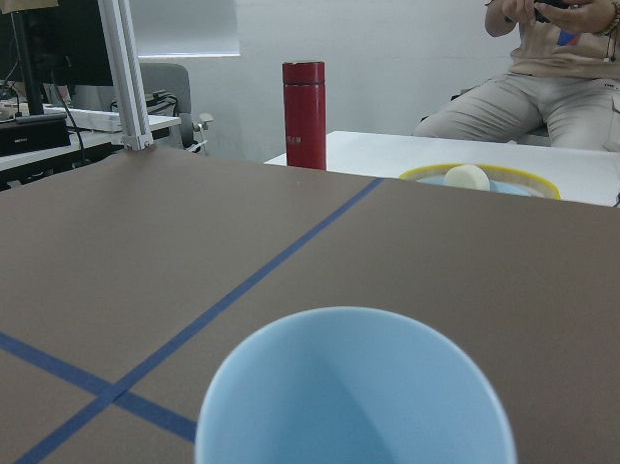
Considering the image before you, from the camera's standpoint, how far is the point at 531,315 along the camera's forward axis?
11.66 inches

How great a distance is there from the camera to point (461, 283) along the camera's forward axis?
0.336m

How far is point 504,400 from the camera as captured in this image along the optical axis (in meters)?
0.233

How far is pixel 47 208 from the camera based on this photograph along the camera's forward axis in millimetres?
514

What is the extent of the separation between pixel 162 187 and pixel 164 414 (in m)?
0.380

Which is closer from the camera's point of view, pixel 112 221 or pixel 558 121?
pixel 112 221

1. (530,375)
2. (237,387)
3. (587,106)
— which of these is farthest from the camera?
(587,106)

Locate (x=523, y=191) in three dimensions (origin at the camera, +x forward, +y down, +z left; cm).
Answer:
(66.5, -5.8, -30.6)

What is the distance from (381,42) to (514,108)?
116.2 cm

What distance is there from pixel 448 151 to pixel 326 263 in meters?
0.790

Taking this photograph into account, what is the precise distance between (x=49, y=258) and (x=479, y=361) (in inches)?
13.84

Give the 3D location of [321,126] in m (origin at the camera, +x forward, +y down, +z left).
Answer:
(0.717, -0.163, -0.017)

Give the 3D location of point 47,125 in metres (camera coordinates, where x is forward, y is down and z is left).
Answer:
(1.231, -0.283, 0.695)

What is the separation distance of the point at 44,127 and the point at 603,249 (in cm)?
130.1

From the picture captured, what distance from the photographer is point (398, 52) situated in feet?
7.544

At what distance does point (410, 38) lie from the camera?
2.249 meters

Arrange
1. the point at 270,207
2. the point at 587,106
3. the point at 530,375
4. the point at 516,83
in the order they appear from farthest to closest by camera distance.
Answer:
the point at 516,83 → the point at 587,106 → the point at 270,207 → the point at 530,375

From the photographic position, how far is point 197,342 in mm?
285

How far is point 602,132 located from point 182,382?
1.189m

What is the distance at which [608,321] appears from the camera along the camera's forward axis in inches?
11.31

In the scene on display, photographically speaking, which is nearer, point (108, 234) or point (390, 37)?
point (108, 234)

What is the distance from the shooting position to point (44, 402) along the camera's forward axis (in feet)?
0.797
